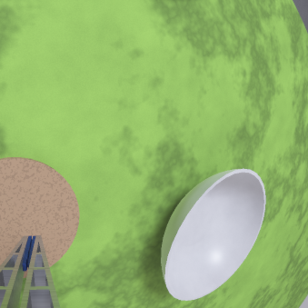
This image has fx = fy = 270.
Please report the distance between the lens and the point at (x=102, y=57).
0.178 m

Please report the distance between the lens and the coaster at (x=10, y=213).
0.159 m

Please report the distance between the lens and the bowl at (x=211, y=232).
0.296 m

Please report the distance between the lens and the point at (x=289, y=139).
0.366 m

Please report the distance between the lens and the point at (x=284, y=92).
0.333 m

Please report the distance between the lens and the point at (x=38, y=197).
0.169 m

